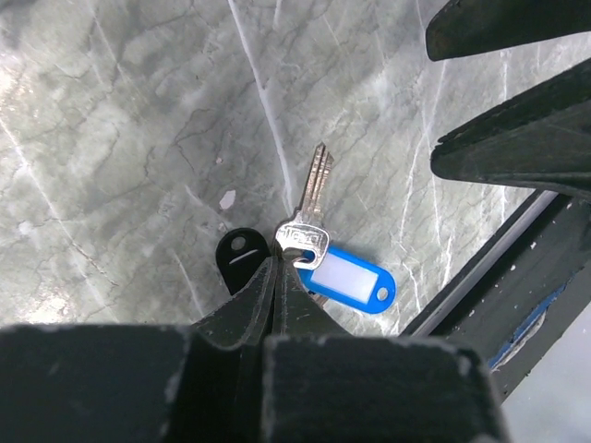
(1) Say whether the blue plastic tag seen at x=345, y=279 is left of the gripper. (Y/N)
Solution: N
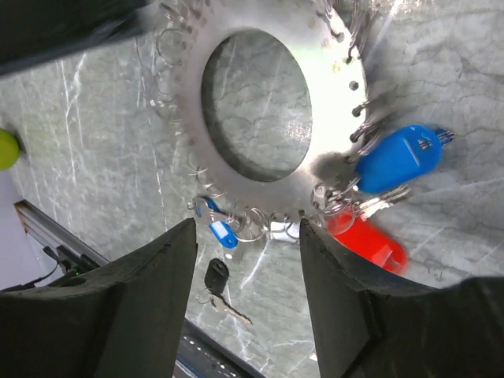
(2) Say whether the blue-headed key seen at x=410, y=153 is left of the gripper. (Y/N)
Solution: N
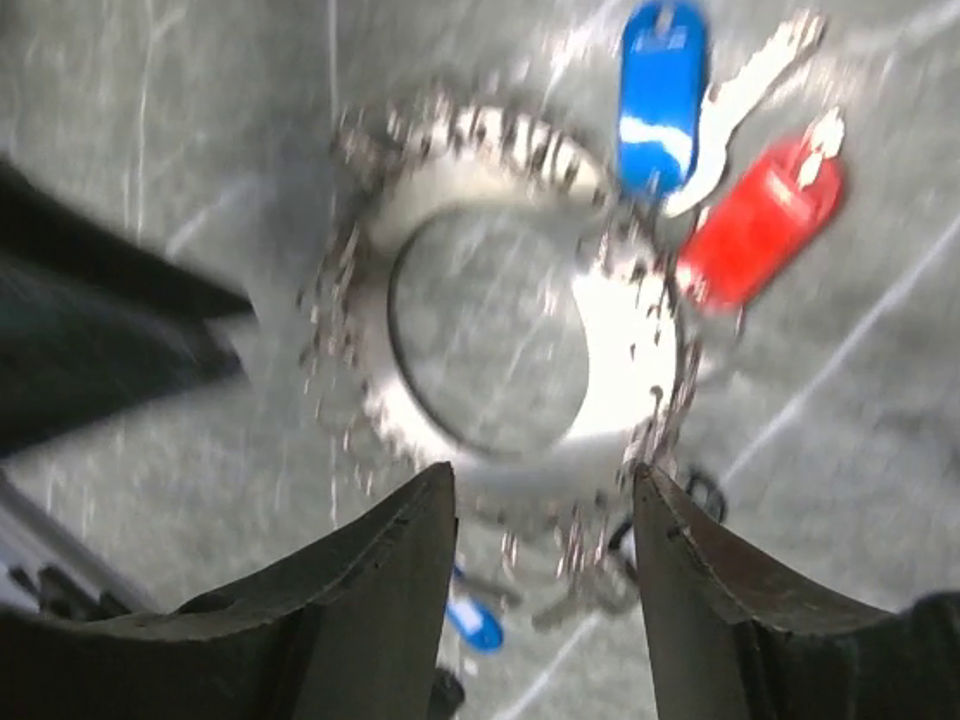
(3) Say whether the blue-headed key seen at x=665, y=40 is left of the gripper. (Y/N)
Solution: N
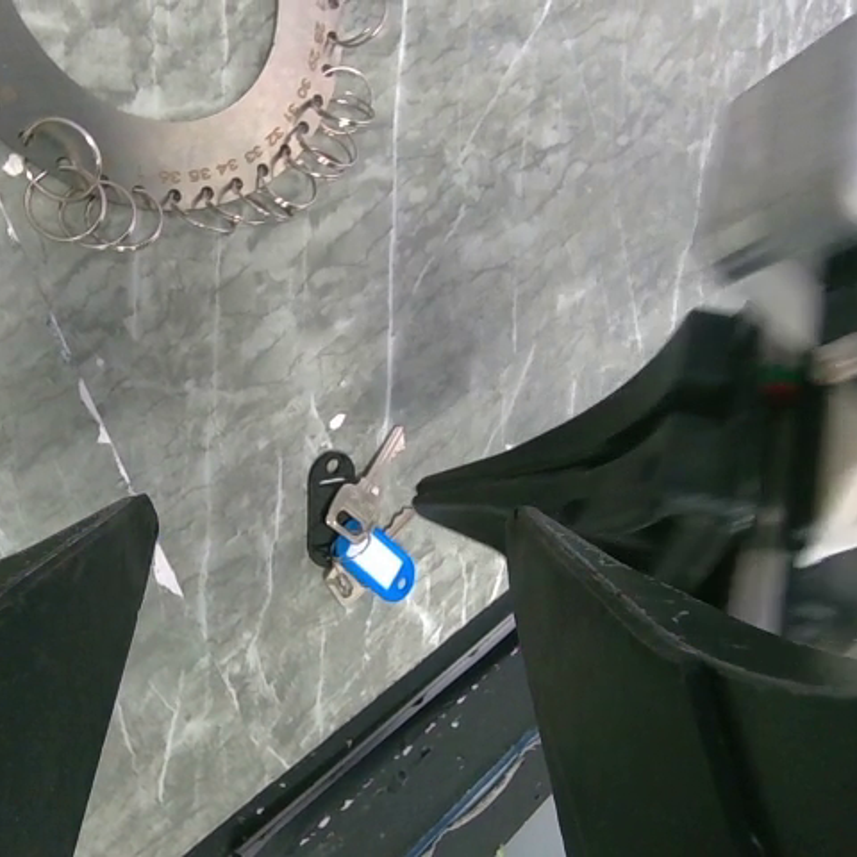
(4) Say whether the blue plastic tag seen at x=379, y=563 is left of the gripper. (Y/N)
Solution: N
